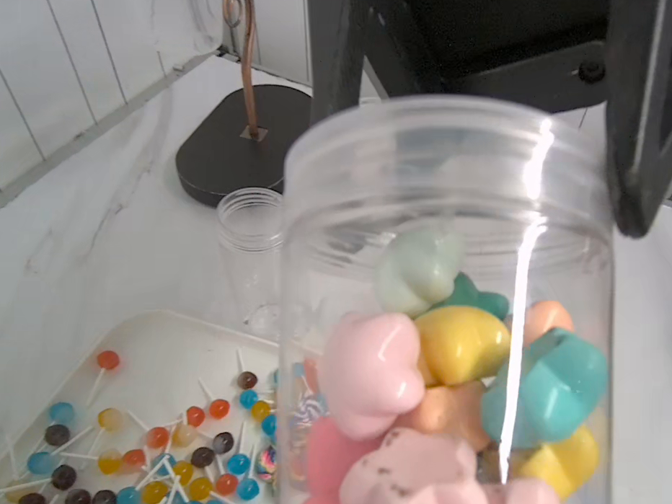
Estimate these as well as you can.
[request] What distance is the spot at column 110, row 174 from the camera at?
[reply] 57.9 cm.
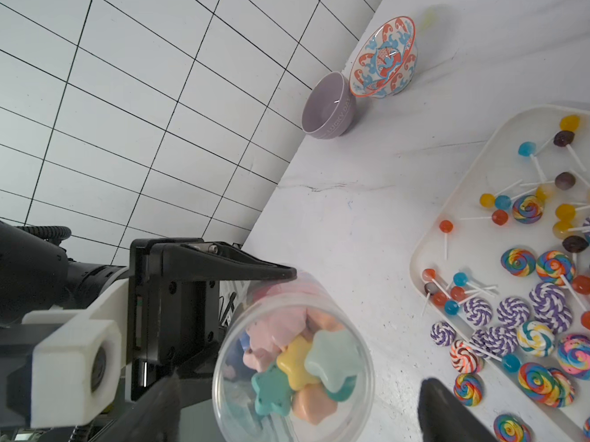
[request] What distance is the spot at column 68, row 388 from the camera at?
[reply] 11.6 cm.
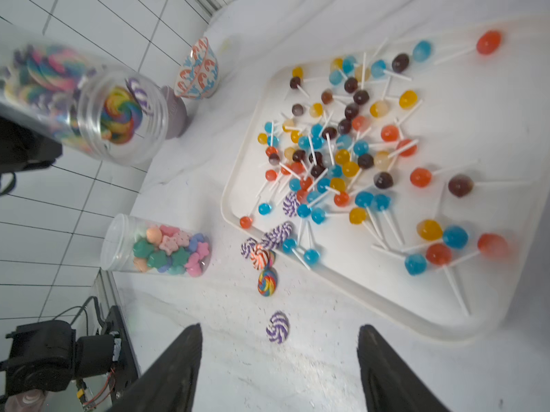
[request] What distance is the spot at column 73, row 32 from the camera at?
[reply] 50.7 cm.
